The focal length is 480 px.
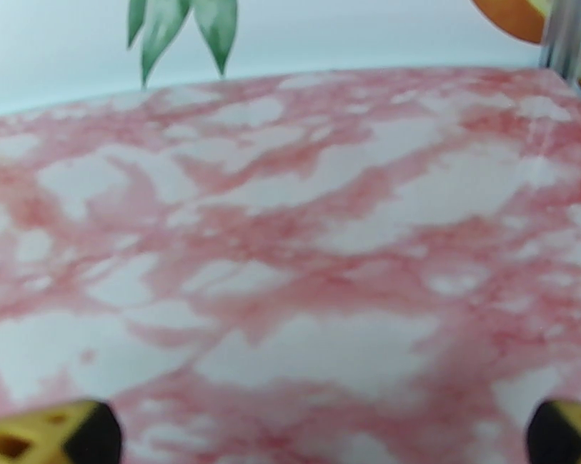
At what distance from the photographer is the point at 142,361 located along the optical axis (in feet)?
0.702

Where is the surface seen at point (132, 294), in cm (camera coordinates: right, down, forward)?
(-8.4, 3.4, 24.3)

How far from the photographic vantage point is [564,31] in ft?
1.277

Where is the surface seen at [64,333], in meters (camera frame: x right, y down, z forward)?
(-0.120, 0.054, 0.226)

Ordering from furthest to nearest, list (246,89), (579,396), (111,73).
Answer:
1. (111,73)
2. (246,89)
3. (579,396)

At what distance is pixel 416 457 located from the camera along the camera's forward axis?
0.173 meters

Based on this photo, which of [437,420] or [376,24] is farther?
[376,24]

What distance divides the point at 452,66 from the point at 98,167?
13.63 inches

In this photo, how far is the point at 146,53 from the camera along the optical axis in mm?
417

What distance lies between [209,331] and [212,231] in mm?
68

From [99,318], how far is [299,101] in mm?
228

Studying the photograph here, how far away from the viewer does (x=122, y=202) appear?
11.65 inches

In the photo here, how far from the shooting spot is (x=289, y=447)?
182 millimetres

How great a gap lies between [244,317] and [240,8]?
0.958 feet

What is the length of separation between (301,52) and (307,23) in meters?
0.029

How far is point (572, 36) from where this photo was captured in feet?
1.274

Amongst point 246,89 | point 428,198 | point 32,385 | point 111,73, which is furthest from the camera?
point 111,73

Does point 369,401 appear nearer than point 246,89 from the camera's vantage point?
Yes

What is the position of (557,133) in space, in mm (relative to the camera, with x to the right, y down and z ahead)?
(208, -76, 326)

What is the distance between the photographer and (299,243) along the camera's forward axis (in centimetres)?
26.2

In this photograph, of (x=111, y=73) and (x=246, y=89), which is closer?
(x=246, y=89)

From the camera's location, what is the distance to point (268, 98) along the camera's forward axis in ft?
1.240

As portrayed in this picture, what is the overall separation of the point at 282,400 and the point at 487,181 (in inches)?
7.52
